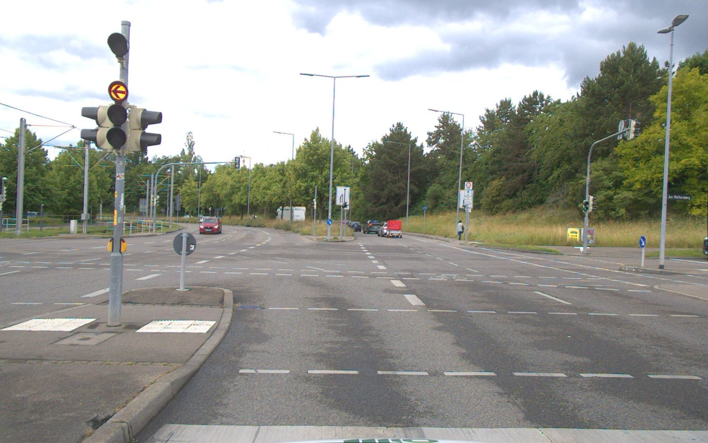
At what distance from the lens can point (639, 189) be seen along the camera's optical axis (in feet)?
157

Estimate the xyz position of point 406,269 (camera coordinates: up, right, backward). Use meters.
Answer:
(-1.56, 1.50, -18.89)

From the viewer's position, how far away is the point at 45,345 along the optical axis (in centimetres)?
679

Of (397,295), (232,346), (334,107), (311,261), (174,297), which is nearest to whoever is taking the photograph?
(232,346)

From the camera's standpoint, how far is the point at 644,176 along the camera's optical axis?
4747 cm

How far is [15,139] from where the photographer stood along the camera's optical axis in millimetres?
69299

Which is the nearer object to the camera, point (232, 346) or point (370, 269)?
point (232, 346)

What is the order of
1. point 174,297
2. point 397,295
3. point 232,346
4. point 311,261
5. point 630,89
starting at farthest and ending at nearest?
point 630,89
point 311,261
point 397,295
point 174,297
point 232,346

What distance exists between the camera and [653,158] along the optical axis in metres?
47.1

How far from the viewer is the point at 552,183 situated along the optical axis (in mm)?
67147

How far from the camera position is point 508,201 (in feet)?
230

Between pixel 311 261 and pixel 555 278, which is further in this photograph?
pixel 311 261

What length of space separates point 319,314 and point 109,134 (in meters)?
4.04

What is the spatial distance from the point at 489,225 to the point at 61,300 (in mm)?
50446

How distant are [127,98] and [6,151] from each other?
70736 millimetres

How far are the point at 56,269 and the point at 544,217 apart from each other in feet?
163

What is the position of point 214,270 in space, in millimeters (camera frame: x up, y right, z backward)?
(-1441, -4219, -17289)

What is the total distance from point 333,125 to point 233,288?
31.1 m

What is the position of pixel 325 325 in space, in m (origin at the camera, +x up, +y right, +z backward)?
(-1.47, -0.49, -8.59)

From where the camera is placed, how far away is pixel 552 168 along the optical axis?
2675 inches

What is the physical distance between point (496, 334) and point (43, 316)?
6516 mm

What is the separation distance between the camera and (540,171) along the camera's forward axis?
67.4 meters

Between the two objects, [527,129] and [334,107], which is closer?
[334,107]
